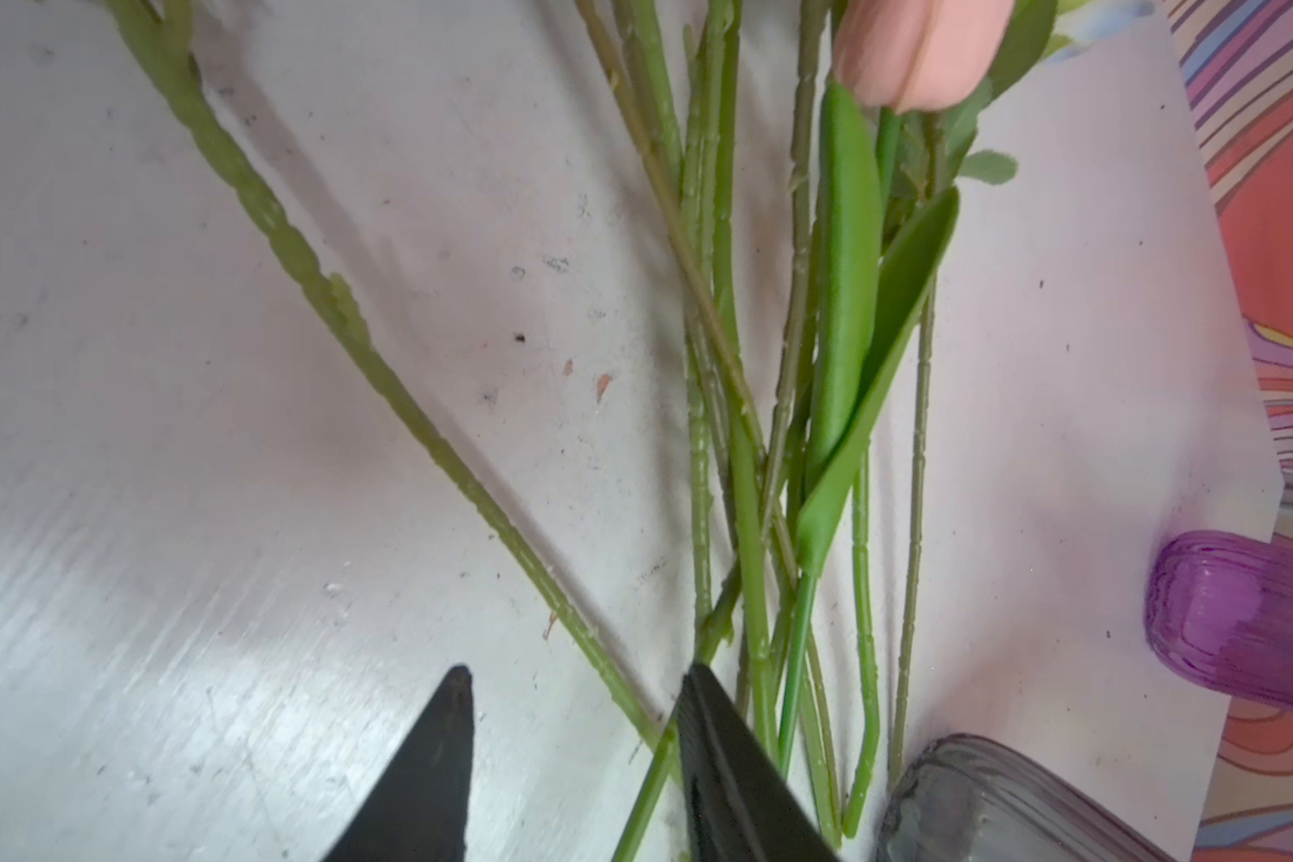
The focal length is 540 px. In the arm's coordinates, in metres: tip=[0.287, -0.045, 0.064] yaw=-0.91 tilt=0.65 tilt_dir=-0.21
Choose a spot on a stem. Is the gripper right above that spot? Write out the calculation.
Stem: at (164, 65)
Where the gripper would land: (464, 585)
Offset right in the image: about -0.059 m
Offset up in the image: about 0.109 m
Image right, in the arm's axes = (cos(yaw), sin(yaw)) = (cos(-0.91), sin(-0.91)) = (0.614, -0.790)
Image up, in the arm's axes = (-sin(yaw), cos(yaw)) = (0.790, 0.614)
Move = offset right * image right + offset up * image up = -0.059 * (0.614, -0.790) + 0.109 * (0.790, 0.614) = (0.050, 0.114) m
Target = tip + move = (0.287, -0.045) + (0.050, 0.114) = (0.337, 0.069) m
Length of the move = sqrt(0.050^2 + 0.114^2) = 0.124 m
Lined up (within 0.02 m)? 0.124 >= 0.02, so no
